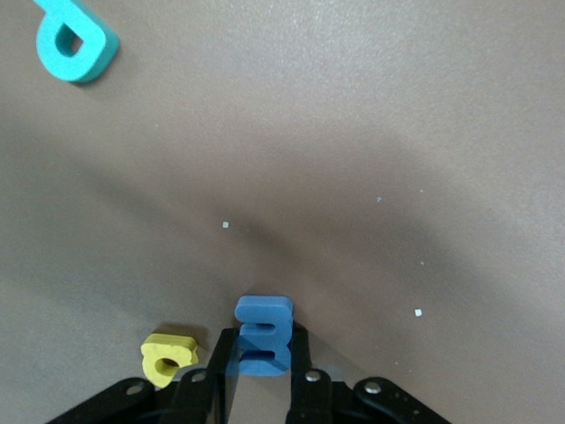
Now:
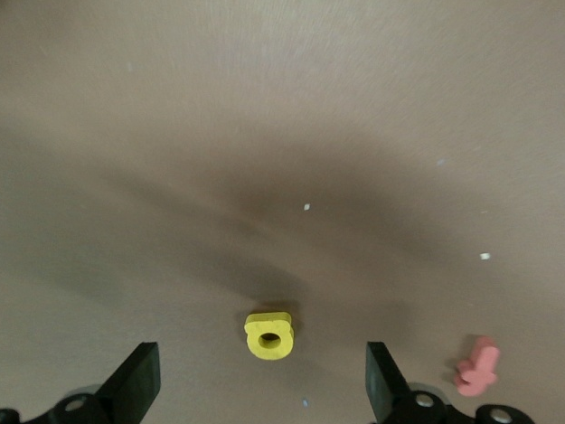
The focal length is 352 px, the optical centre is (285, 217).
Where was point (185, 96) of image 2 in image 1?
[105, 78]
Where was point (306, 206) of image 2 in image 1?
[226, 224]
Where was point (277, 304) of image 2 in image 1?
[183, 328]
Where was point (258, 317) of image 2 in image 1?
[159, 339]
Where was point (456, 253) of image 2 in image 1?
[386, 305]
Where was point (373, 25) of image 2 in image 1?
[321, 34]
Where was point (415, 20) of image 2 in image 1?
[368, 36]
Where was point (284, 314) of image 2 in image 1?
[189, 340]
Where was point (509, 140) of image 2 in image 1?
[458, 189]
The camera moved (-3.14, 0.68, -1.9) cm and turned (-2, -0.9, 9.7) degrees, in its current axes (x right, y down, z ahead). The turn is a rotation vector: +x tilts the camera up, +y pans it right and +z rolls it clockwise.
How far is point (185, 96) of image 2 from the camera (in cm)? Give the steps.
Same point in image 1: (105, 78)
Lens distortion: small
With the camera's turn undone = (105, 78) rotated by (2, 0.9, -9.7) degrees = (88, 97)
Shift in x = 88 - 185 = -97 px
Pixels from centre = 88 - 285 = -197 px
Depth = (focal length * move right - pixels from centre * move ahead) / shift = (352 * (-3.14) - (-197) * (-1.9)) / (-97) = (-1105.28 - 374.3) / (-97) = -1479.58 / (-97) = 15.3 cm
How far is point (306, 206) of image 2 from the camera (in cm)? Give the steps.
Same point in image 1: (226, 224)
Lens distortion: small
With the camera's turn undone = (226, 224) rotated by (2, 0.9, -9.7) degrees = (233, 221)
Shift in x = 233 - 306 = -73 px
Pixels from centre = 233 - 285 = -52 px
Depth = (focal length * move right - pixels from centre * move ahead) / shift = (352 * (-3.14) - (-52) * (-1.9)) / (-73) = (-1105.28 - 98.8) / (-73) = -1204.08 / (-73) = 16.5 cm
